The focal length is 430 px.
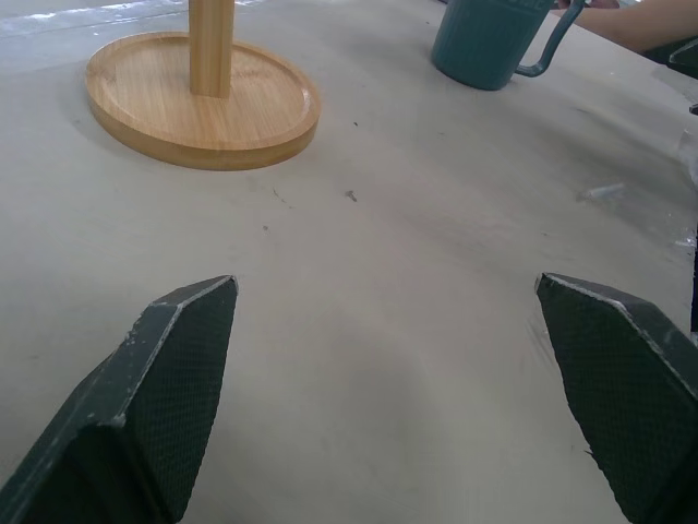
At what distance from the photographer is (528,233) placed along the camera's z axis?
0.763 feet

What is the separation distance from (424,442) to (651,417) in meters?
0.08

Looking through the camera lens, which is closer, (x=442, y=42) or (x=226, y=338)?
(x=226, y=338)

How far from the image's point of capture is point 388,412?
13.8 centimetres

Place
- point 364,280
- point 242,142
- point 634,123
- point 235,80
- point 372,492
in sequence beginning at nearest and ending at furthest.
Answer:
1. point 372,492
2. point 364,280
3. point 242,142
4. point 235,80
5. point 634,123

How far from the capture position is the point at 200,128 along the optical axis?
8.17 inches

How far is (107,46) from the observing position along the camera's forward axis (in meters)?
0.23

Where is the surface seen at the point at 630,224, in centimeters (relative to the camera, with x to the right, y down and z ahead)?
(17.5, -2.5, 26.5)

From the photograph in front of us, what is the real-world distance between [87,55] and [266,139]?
4.97 inches

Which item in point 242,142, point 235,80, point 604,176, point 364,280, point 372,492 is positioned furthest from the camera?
point 604,176

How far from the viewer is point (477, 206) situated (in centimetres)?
23.7

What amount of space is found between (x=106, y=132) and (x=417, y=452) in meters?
0.20

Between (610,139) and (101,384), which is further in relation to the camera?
(610,139)

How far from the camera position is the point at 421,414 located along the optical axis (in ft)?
0.46

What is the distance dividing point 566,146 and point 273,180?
22.9 cm

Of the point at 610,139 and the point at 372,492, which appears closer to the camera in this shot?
the point at 372,492

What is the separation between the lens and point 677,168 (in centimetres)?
33.6

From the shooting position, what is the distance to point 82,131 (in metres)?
0.20

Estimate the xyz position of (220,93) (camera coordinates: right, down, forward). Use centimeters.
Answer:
(-6.8, -9.1, 22.8)

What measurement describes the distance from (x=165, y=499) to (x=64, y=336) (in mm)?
88

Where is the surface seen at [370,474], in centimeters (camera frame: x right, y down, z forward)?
(0.6, 6.0, 12.3)

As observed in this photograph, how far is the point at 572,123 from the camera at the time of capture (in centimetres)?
34.8

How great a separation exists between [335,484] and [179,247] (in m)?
0.10
